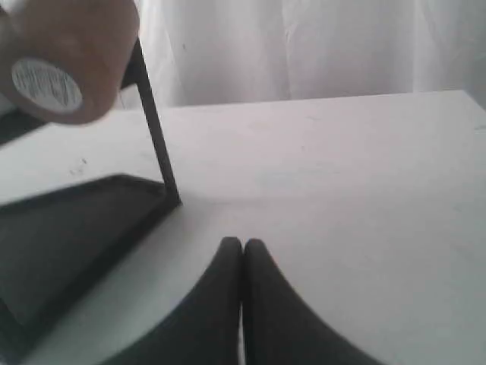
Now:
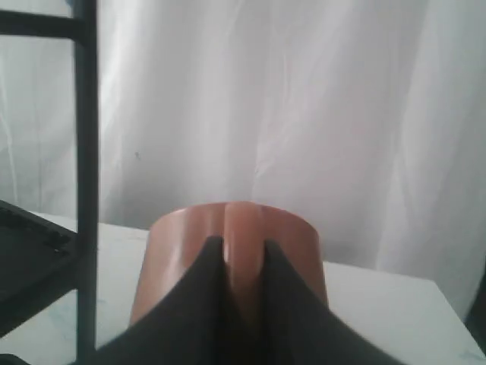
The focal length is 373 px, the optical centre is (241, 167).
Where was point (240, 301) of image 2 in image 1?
moved
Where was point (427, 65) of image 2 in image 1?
out of view
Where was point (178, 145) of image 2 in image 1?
[214, 28]
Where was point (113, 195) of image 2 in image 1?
[175, 87]
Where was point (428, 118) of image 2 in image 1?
out of view
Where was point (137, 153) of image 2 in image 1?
[183, 45]
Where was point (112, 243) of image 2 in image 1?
[181, 117]
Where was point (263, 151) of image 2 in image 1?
[287, 13]
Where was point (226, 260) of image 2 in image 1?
moved
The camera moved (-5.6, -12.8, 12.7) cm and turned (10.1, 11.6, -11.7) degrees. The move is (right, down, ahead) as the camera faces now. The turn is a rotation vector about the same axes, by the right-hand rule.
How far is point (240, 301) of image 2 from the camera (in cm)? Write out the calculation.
Same point in image 1: it moved, so can't triangulate
Estimated depth ≈ 9.2 cm
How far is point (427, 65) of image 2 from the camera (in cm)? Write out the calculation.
Same point in image 1: out of view, so can't triangulate
Estimated depth ≈ 58.8 cm
